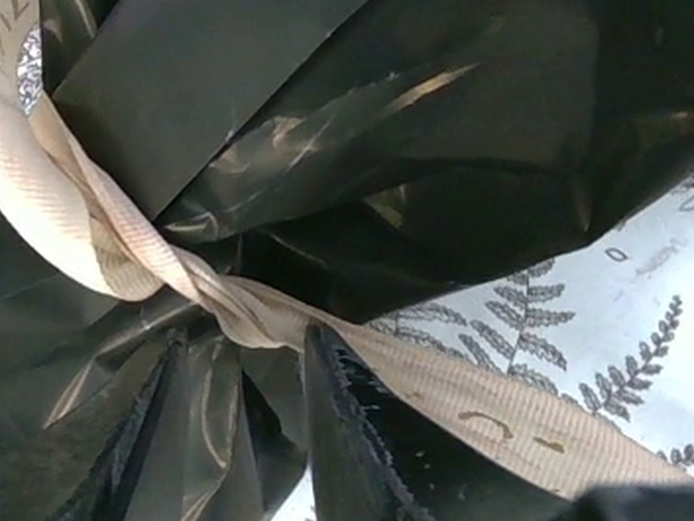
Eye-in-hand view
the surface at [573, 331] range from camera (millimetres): 192
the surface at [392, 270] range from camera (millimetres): 143
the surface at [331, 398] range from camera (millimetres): 110
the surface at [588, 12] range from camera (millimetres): 112
